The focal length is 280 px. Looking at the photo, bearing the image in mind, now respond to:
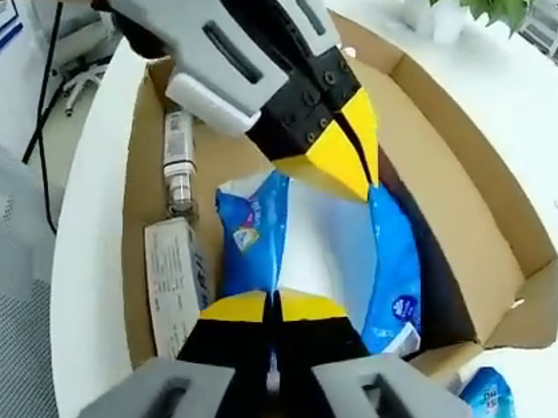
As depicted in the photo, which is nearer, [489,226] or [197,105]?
[197,105]

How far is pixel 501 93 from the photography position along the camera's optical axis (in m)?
0.34

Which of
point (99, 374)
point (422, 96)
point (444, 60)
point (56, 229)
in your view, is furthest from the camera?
point (444, 60)

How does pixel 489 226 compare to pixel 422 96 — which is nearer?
pixel 489 226

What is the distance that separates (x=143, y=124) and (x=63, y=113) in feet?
6.75

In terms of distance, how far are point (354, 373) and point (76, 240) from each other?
0.883 feet

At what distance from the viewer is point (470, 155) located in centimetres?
23.3

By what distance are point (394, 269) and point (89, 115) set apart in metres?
0.41

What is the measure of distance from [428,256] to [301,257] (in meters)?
0.07

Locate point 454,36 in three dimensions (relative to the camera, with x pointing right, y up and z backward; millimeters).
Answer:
(377, 343, -419)

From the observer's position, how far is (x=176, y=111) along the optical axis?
266 millimetres

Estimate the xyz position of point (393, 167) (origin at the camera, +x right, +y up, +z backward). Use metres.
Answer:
(0.066, 0.022, -0.150)

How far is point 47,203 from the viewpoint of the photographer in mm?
232

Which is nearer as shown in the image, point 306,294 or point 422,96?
point 306,294

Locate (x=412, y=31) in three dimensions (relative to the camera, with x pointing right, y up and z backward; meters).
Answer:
(0.280, 0.352, -0.442)

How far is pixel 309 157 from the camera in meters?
0.10

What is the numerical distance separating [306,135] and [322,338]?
6.7 centimetres

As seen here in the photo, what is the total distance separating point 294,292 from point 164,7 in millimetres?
113

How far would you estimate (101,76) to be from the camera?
5.315 ft

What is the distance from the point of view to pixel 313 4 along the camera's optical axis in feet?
0.31

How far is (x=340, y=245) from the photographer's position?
138mm

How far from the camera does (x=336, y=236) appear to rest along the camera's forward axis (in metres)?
0.14

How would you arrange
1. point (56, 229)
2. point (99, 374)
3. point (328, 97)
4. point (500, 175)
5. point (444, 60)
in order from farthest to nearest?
point (444, 60) → point (56, 229) → point (500, 175) → point (99, 374) → point (328, 97)
